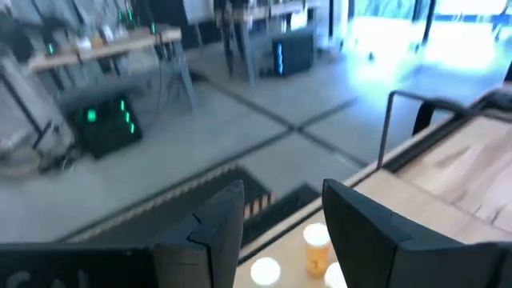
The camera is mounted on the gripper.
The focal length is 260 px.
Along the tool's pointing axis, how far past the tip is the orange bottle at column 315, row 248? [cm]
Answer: 12.0 cm
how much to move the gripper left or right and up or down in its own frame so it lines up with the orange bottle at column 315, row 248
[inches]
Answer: 1.9 in right and 5.3 in down
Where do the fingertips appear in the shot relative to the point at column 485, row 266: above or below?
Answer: above
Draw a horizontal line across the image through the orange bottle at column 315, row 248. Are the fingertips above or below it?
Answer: above
